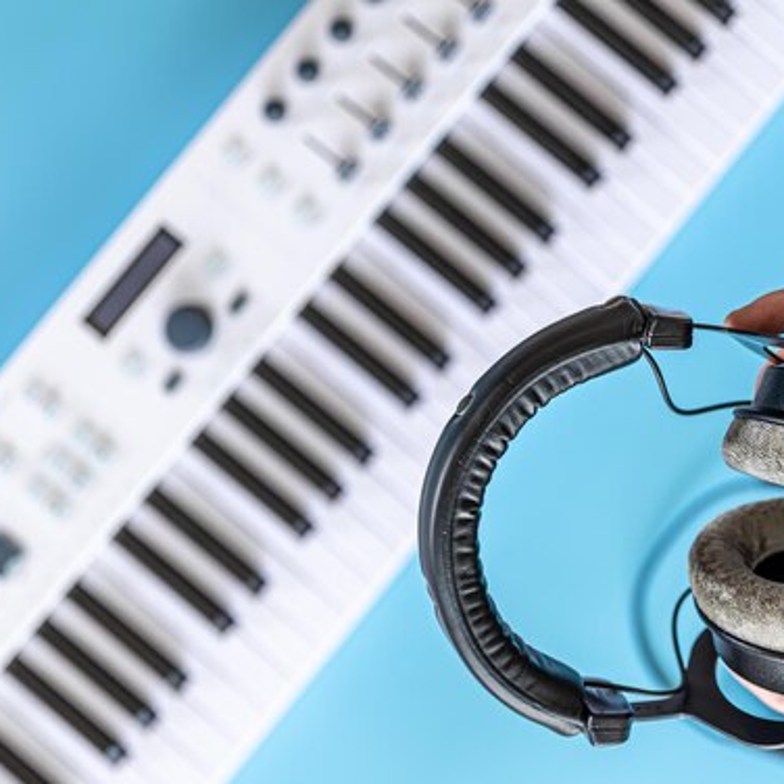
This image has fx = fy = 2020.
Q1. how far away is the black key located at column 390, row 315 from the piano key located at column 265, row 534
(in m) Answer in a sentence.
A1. In the real scene, the piano key located at column 265, row 534 and the black key located at column 390, row 315 are separated by 0.140 metres, point to point.

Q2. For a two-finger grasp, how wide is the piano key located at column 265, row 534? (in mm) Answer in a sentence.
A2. The piano key located at column 265, row 534 is approximately 21 millimetres in width.

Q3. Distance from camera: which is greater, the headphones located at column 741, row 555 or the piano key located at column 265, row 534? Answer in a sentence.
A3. Of the headphones located at column 741, row 555 and the piano key located at column 265, row 534, the more distant from the viewpoint is the piano key.

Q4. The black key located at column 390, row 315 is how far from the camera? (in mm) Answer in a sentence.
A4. The range from the camera to the black key located at column 390, row 315 is 1124 millimetres.

